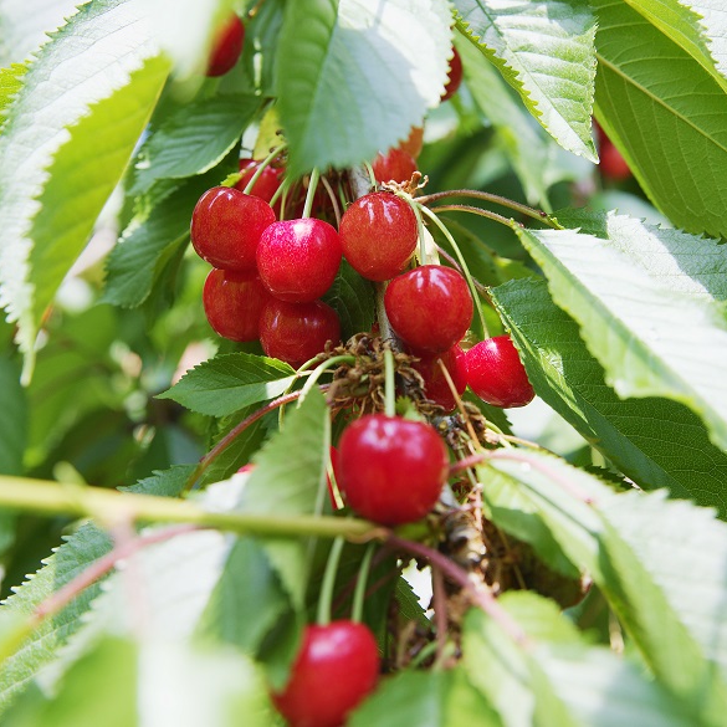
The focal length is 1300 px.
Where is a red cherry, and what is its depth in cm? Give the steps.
Location: (392, 469)
Opposite edges: (351, 423), (429, 512)
Size in pixels = sqrt((429 - 351)^2 + (512 - 423)^2) = 118 px
True size: about 2.4 cm
Depth = focal length * true size / size in pixels = 1300 * 2.4 / 118 = 26.4 cm
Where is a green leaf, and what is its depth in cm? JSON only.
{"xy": [68, 152], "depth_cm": 27.1}
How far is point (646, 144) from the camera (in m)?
0.367
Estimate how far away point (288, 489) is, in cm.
25.9
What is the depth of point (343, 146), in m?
0.268
